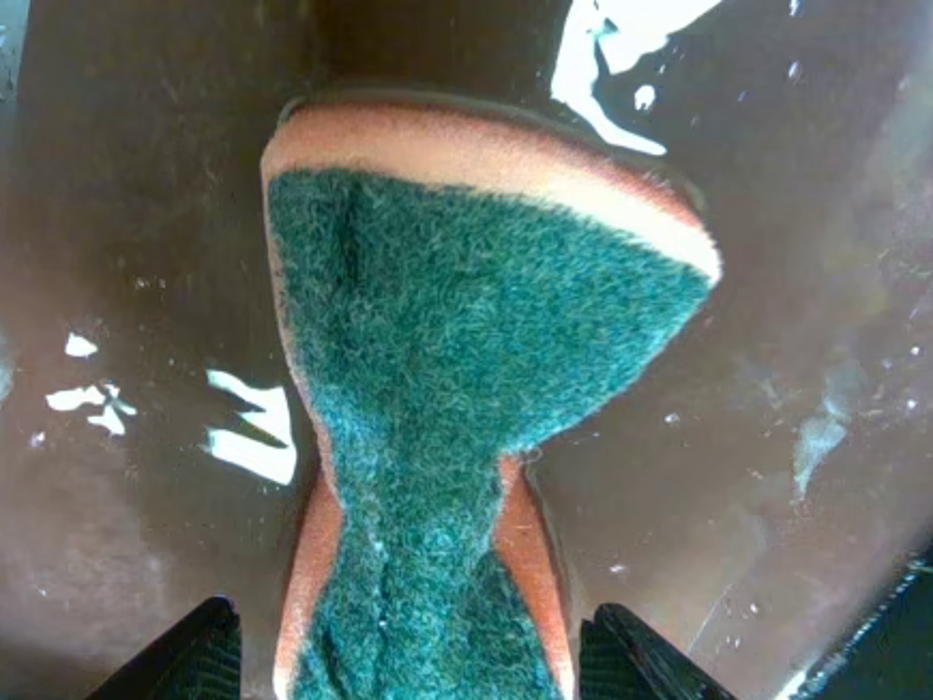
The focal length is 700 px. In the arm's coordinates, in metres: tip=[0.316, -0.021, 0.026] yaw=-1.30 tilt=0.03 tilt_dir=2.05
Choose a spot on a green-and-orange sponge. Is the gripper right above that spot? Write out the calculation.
Green-and-orange sponge: at (455, 430)
Where the gripper would land: (408, 609)
Error right in the picture ≈ 0.006 m
Error up in the picture ≈ 0.028 m
Picture right, in the arm's axes = (cos(yaw), sin(yaw)) = (cos(-1.30), sin(-1.30)) = (0.267, -0.964)
Picture up, in the arm's axes = (-sin(yaw), cos(yaw)) = (0.964, 0.267)
Move = error right × picture right + error up × picture up = 0.006 × (0.267, -0.964) + 0.028 × (0.964, 0.267) = (0.029, 0.002) m
Goal = tip + move = (0.316, -0.021) + (0.029, 0.002) = (0.345, -0.019) m
Length of the move = √(0.029² + 0.002²) = 0.029 m
Lined up (within 0.02 m)? 0.029 ≥ 0.02, so no
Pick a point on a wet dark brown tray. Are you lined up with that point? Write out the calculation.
Wet dark brown tray: at (93, 516)
Where the gripper would land: (408, 609)
Error right in the picture ≈ -0.058 m
Error up in the picture ≈ -0.004 m
Picture right, in the arm's axes = (cos(yaw), sin(yaw)) = (cos(-1.30), sin(-1.30)) = (0.267, -0.964)
Picture up, in the arm's axes = (-sin(yaw), cos(yaw)) = (0.964, 0.267)
Move = error right × picture right + error up × picture up = -0.058 × (0.267, -0.964) + (-0.004) × (0.964, 0.267) = (-0.019, 0.055) m
Goal = tip + move = (0.316, -0.021) + (-0.019, 0.055) = (0.297, 0.034) m
Length of the move = √((-0.019)² + 0.055²) = 0.058 m
Lined up (within 0.02 m)? 0.058 ≥ 0.02, so no
